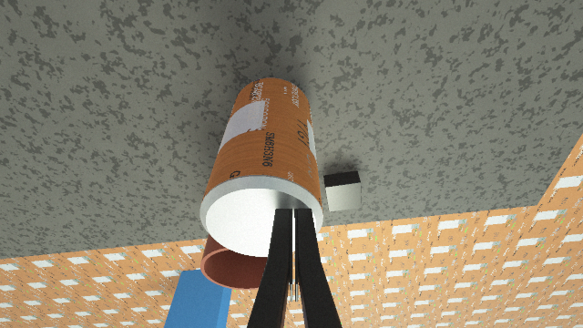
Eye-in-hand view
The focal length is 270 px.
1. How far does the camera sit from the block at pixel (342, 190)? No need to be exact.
Approx. 11 in
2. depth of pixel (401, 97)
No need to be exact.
Approx. 9 in
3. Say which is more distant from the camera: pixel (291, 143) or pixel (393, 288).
Pixel (393, 288)
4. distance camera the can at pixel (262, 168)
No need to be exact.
Approx. 5 in
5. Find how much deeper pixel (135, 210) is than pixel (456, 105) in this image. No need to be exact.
Approx. 3 in
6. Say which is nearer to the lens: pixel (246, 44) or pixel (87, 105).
Pixel (246, 44)
